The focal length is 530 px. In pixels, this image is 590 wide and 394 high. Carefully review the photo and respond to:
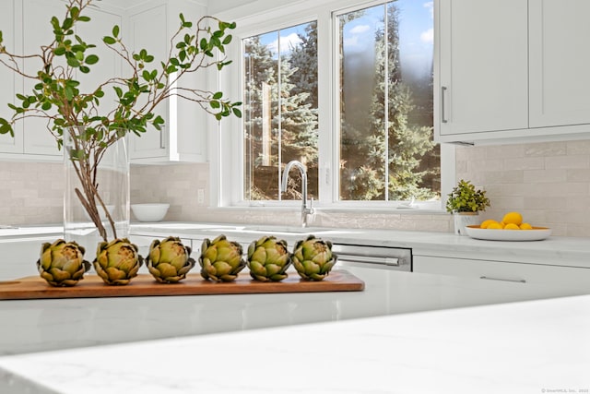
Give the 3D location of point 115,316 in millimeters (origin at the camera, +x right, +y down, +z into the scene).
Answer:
(-276, 183, 818)

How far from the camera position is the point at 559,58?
226 cm

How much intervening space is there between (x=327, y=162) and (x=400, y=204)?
60cm

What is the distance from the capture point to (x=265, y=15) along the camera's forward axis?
3.80 metres

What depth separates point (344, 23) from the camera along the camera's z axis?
139 inches

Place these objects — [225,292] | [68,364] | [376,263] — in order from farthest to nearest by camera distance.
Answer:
[376,263] → [225,292] → [68,364]

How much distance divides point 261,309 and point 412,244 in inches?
63.5

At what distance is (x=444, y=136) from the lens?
8.56 feet

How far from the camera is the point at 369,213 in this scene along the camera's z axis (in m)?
3.26

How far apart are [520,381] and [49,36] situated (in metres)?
4.23

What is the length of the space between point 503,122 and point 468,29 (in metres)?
0.48

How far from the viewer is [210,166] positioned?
162 inches

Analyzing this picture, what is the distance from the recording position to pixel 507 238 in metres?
2.29

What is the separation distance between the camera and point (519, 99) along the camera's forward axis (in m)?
2.37

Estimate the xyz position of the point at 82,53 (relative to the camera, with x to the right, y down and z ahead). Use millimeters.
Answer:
(-423, -285, 1059)

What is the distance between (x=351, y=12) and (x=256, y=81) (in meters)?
0.94

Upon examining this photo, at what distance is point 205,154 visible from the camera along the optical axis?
4148mm

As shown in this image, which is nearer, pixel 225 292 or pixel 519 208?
pixel 225 292

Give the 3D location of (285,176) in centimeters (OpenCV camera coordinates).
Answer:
(-6, -12, 321)

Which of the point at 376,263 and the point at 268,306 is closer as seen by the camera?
the point at 268,306

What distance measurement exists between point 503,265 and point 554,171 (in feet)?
2.49

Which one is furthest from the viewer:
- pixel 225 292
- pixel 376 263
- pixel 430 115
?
pixel 430 115
